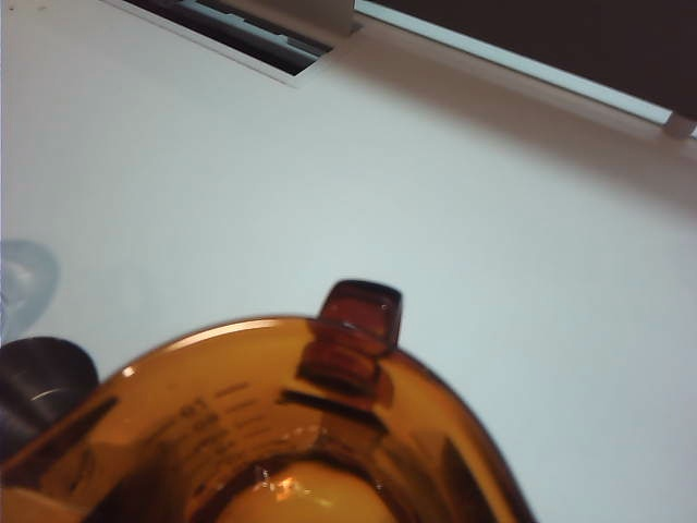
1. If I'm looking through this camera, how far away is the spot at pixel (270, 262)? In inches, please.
13.0
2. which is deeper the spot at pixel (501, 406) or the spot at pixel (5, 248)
spot at pixel (5, 248)
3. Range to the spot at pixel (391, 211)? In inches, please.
14.4
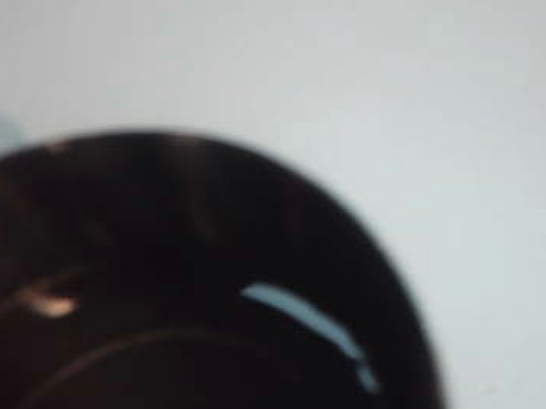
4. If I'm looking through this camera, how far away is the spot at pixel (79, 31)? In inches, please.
10.3
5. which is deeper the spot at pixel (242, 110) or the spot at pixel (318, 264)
spot at pixel (242, 110)
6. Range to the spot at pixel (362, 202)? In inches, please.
7.6
